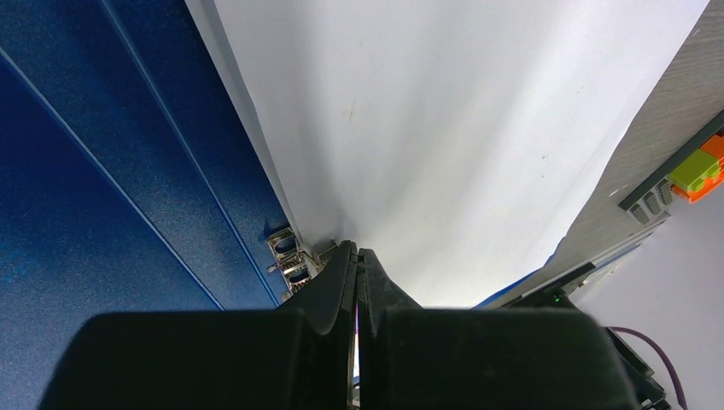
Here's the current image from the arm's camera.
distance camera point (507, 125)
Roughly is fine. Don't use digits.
sixteen centimetres

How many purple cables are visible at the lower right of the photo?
There is one purple cable visible.

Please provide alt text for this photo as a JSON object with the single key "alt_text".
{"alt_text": "A view from just behind a dark gripper, pointing at a shiny metal fitting between a blue surface and white paper, with brightly coloured items at the right edge."}

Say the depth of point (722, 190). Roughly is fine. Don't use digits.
fifty-four centimetres

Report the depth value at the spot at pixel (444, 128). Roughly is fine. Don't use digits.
fourteen centimetres

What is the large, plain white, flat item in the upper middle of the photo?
Sheets of paper

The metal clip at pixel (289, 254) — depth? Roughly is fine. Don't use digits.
fourteen centimetres

